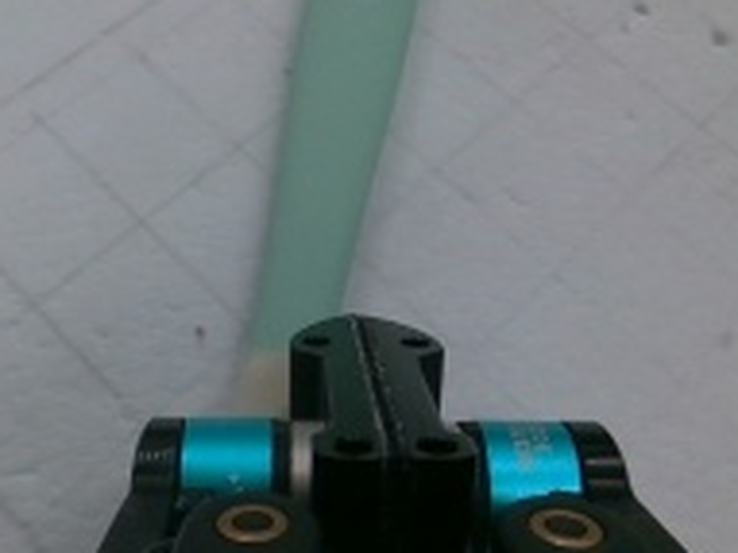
Prompt: Depth order question: does point (280, 79) come after point (272, 504) going away from the camera?
Response: yes

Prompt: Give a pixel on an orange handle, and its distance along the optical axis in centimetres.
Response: can't see any orange handle

Prompt: From this vantage point, how far off is point (160, 338)? Give it in centimetres.
Response: 11.4

